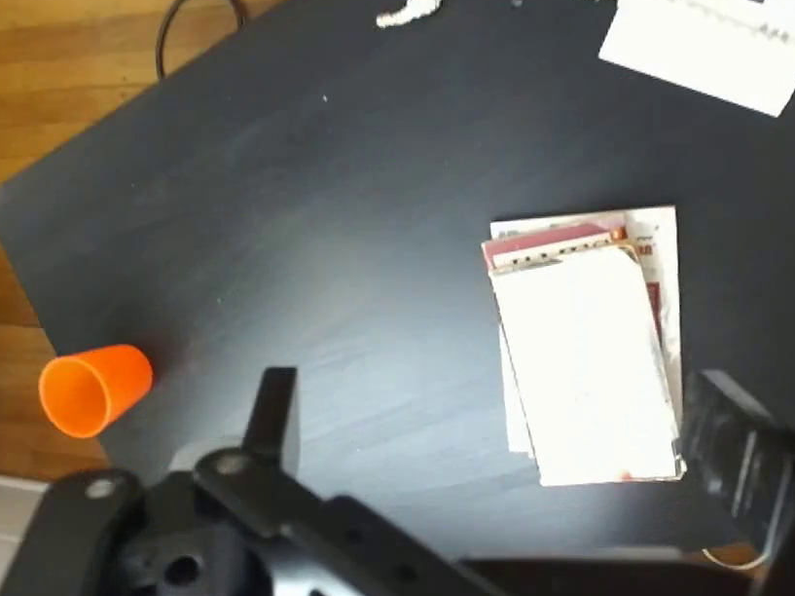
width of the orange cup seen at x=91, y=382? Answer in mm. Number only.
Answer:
100
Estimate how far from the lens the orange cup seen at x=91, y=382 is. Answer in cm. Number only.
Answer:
69.8
